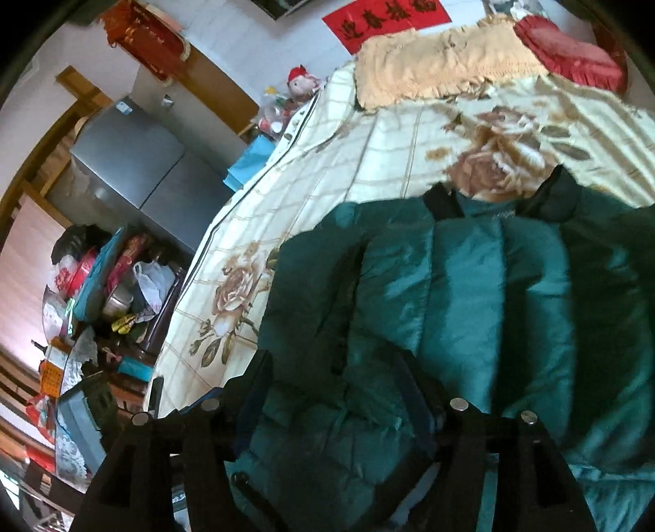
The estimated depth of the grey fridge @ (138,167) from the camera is 1.064 m.
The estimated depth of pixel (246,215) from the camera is 0.616 m.
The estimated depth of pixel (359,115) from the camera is 0.675 m.
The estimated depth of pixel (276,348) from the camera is 0.240 m.
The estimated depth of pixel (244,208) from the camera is 0.624 m.
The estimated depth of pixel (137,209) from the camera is 1.091 m.
